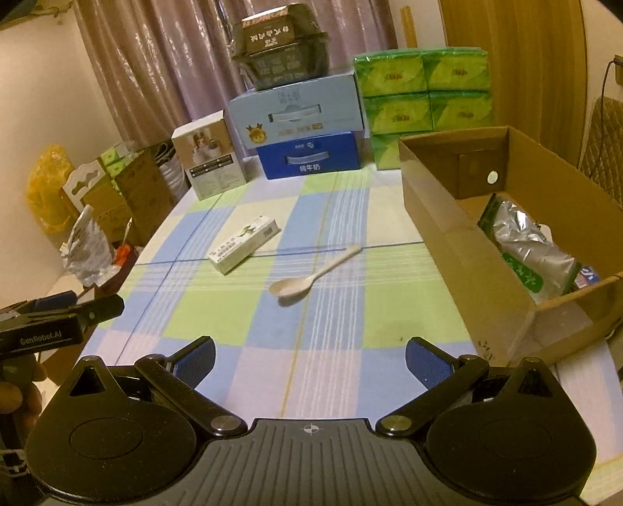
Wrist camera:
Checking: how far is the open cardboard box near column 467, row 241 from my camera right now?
236 millimeters.
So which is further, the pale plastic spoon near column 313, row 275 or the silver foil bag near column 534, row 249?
The pale plastic spoon.
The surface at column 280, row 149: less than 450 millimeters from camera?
No.
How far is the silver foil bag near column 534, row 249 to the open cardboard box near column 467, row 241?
84 millimeters.
